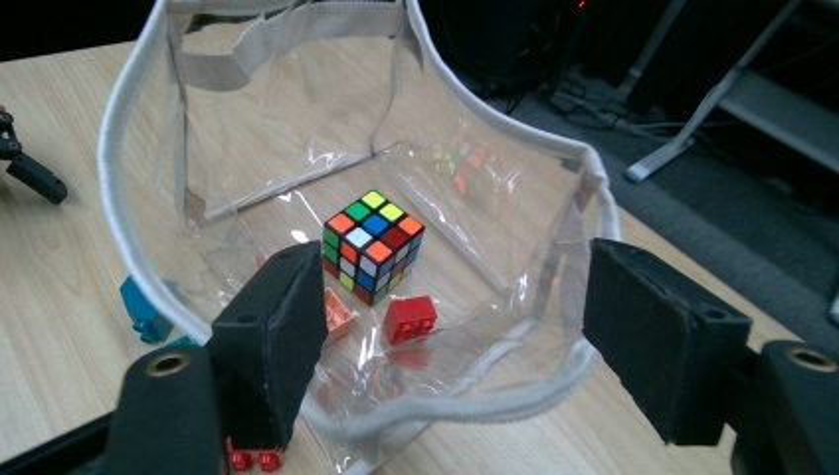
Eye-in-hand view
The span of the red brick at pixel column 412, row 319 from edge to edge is 4 centimetres.
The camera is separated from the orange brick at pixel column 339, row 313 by 32 centimetres.
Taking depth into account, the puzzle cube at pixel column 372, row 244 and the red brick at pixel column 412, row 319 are 6 centimetres apart.
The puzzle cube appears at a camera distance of 31 centimetres.
